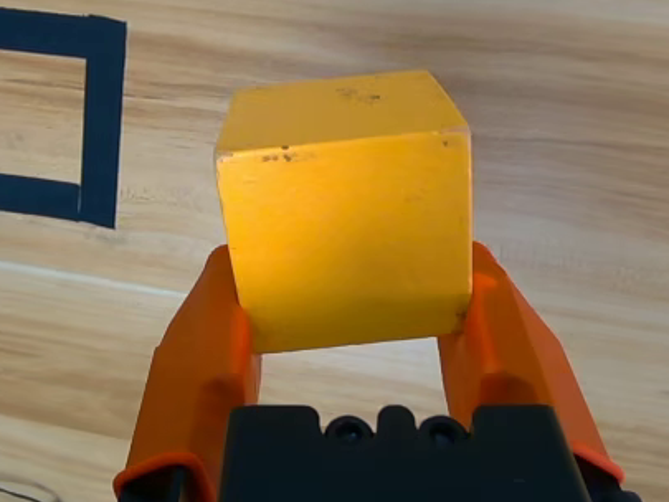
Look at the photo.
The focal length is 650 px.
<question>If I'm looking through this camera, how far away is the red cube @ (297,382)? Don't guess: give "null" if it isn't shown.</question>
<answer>null</answer>
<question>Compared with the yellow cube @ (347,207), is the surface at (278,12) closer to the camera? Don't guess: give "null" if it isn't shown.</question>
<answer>nope</answer>
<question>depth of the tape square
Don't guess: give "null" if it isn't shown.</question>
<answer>31.8 centimeters</answer>
